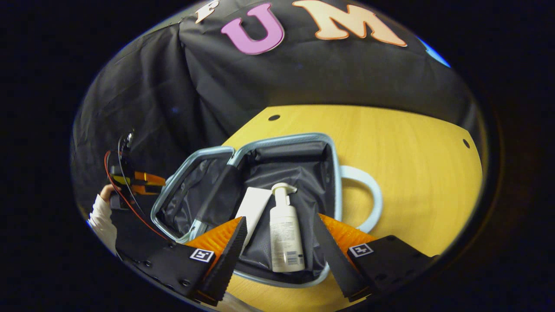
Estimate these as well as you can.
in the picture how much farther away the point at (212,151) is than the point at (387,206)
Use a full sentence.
The offset in depth of the point at (212,151) relative to the point at (387,206) is 8.6 inches.

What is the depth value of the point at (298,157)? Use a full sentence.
Relative to the camera, the point at (298,157) sits at a depth of 12.8 inches.

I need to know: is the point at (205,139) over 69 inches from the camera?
no

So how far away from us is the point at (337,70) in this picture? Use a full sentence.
The camera sees the point at (337,70) at a depth of 15.5 inches.

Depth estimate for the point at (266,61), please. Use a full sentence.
Seen from the camera, the point at (266,61) lies at a depth of 18.5 inches.

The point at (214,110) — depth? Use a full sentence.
The estimated depth of the point at (214,110) from the camera is 34.9 inches.

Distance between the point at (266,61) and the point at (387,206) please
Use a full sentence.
Measured point to point, the point at (266,61) and the point at (387,206) are 28.1 inches apart.

